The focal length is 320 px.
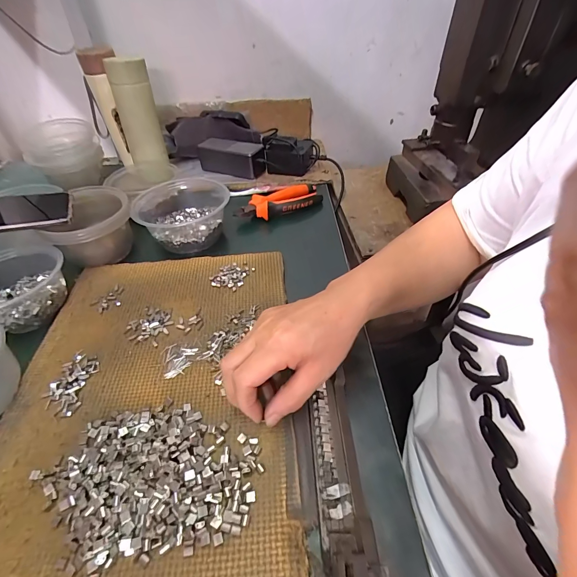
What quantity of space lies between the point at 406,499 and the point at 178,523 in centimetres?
16.3

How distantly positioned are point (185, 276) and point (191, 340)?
0.353 ft

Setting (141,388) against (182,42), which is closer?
(141,388)

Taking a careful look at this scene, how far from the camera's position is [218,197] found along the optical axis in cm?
58.2

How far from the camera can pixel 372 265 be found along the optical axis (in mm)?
313

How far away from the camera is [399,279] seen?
0.989 ft

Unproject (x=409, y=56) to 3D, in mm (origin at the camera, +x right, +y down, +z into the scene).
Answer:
(243, -466, 649)

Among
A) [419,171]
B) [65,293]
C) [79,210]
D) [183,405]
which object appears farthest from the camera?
[419,171]

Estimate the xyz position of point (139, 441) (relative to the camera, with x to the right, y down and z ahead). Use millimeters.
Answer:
(-121, 124, 262)

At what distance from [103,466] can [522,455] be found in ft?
0.95

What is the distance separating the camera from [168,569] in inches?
8.20

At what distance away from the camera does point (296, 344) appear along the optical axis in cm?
24.4

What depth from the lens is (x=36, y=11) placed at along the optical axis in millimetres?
561

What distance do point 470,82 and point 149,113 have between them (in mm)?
481

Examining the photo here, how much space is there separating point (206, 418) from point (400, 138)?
2.413 ft

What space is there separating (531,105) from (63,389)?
63.5cm

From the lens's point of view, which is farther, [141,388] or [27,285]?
[27,285]

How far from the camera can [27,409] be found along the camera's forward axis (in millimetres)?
294

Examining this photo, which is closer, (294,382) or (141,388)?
(294,382)

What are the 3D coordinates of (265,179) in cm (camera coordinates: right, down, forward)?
(-4.4, -20.8, 61.5)

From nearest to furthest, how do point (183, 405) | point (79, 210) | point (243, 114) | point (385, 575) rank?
point (385, 575)
point (183, 405)
point (79, 210)
point (243, 114)

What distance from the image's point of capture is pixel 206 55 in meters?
0.54

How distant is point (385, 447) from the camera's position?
0.27m
